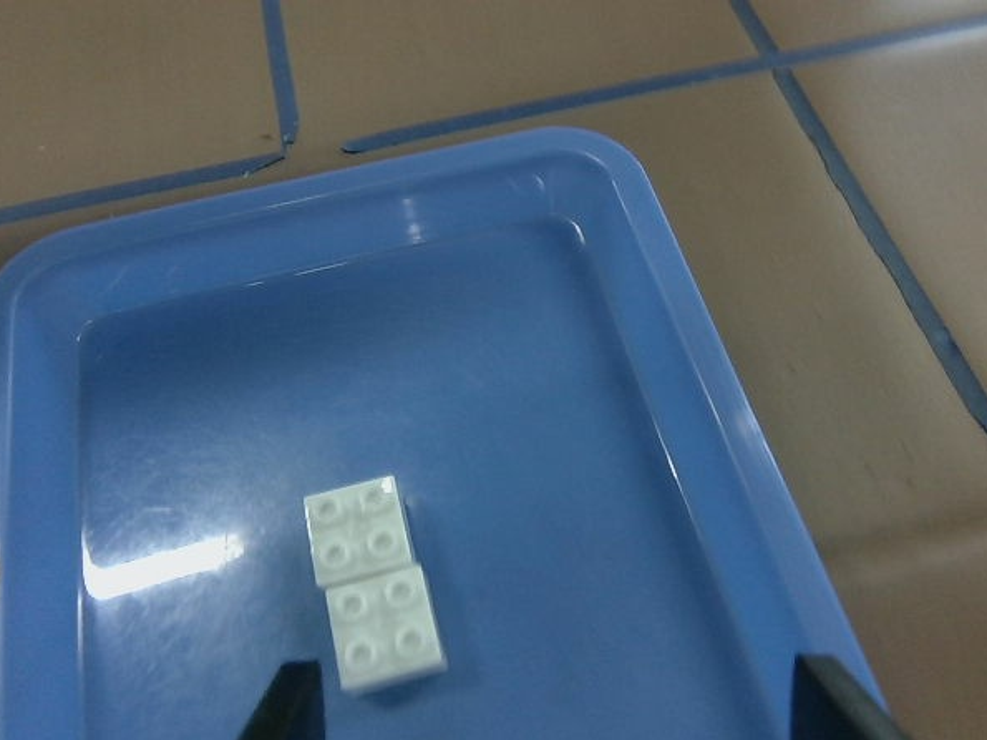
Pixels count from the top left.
**How far would my fingertips travel in a straight line to get to the blue tray located at (471, 322)?**
0.20 m.

**How far are the tips of the gripper jaws from the white block located at (384, 626)?**
0.11 m.

